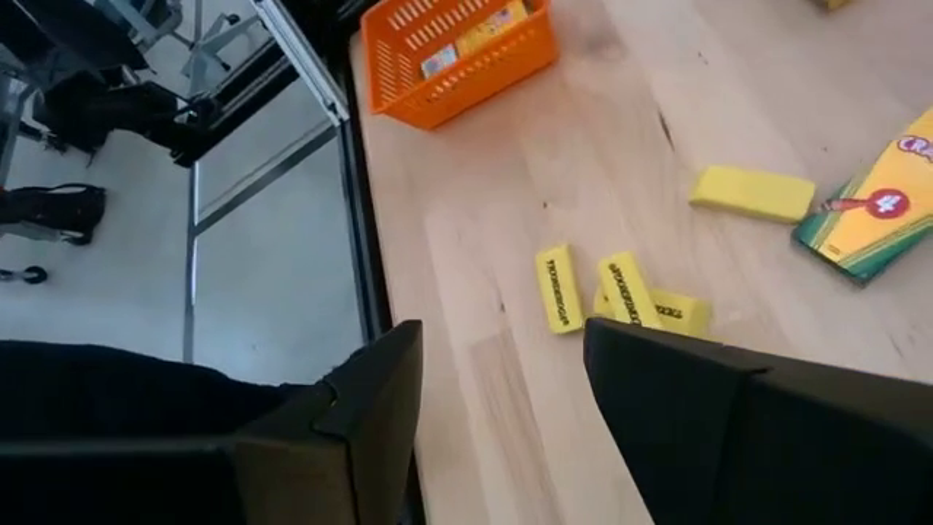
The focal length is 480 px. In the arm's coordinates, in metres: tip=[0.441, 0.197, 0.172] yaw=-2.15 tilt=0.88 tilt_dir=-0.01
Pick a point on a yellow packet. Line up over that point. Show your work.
Yellow packet: pixel (868, 212)
Spot straight below the gripper: (672, 395)
Gap right in the image ≈ 0.099 m
Gap up in the image ≈ 0.078 m
Image right, in the arm's axes = (cos(yaw), sin(yaw)) = (cos(-2.15), sin(-2.15)) = (-0.547, -0.837)
Image up, in the arm's axes = (-sin(yaw), cos(yaw)) = (0.837, -0.547)
Move = gap right × image right + gap up × image up = 0.099 × (-0.547, -0.837) + 0.078 × (0.837, -0.547) = (0.011, -0.126) m
New position = tip + move = (0.441, 0.197) + (0.011, -0.126) = (0.452, 0.071) m
Length of the move = √(0.011² + (-0.126)²) = 0.126 m
Lined up already (within 0.02 m)? 0.126 ≥ 0.02, so no
